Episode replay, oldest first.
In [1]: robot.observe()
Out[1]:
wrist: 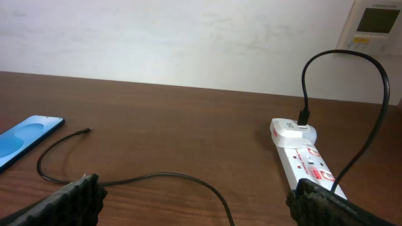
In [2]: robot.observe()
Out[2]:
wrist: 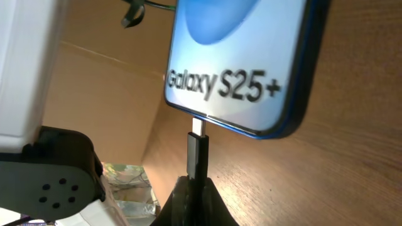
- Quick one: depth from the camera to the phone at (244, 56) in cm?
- ~6.5 centimetres
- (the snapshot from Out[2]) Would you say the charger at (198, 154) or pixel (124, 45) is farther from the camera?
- Pixel (124, 45)
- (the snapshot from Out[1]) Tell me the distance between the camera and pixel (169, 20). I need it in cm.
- ~54.5 centimetres
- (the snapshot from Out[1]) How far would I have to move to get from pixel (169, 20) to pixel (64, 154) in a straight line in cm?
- ~40.5 centimetres
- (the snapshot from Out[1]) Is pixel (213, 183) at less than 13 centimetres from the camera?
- No
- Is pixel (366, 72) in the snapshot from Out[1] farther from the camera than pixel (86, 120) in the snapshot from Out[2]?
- No
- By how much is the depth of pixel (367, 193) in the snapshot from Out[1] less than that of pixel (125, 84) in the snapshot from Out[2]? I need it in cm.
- 46.2 centimetres
